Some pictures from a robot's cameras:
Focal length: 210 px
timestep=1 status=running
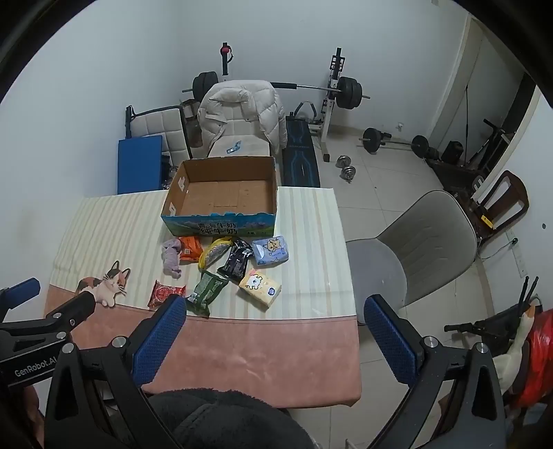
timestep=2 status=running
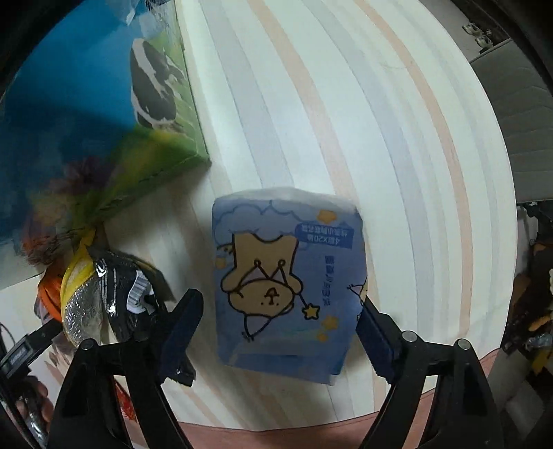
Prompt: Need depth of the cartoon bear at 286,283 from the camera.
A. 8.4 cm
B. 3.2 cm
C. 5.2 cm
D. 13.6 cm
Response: A

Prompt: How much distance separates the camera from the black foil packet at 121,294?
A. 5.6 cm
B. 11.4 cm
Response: B

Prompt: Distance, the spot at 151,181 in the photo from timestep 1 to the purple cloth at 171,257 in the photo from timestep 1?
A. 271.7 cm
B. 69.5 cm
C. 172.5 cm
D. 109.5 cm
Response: B

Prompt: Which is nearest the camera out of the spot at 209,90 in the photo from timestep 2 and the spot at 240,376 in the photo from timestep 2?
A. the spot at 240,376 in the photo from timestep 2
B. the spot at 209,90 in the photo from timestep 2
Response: B

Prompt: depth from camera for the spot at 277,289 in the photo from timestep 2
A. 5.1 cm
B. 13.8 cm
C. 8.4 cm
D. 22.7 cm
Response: C

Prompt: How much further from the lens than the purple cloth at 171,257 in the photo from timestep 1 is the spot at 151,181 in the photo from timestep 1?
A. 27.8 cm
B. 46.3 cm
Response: B

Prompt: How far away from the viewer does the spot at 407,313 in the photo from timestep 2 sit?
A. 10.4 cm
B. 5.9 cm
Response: A

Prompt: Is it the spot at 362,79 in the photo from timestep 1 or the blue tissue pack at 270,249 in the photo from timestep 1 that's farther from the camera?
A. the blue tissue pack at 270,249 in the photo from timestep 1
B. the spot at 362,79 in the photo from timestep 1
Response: B

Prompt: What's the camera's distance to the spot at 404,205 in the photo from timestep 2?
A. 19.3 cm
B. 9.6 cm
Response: B

